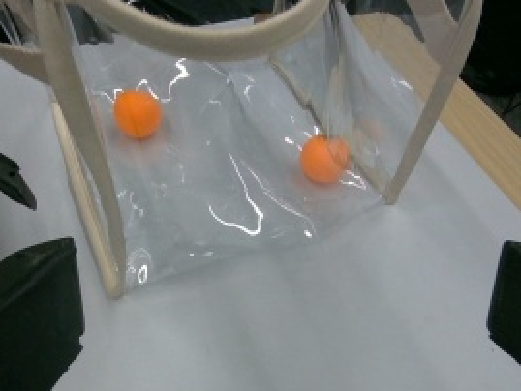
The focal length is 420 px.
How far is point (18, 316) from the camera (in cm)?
6.3
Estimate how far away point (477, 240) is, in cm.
34.6
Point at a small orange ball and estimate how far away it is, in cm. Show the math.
Position in the image: (136, 109)
Opposite edges: (137, 91), (137, 138)
Size in pixels = 138 - 91 = 47 px
Real size ≈ 3.8 cm
Depth = focal length * real size / size in pixels = 420 * 3.8 / 47 = 34.0 cm
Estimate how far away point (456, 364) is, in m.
0.29
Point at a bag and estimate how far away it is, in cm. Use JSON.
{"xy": [245, 126], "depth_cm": 38.7}
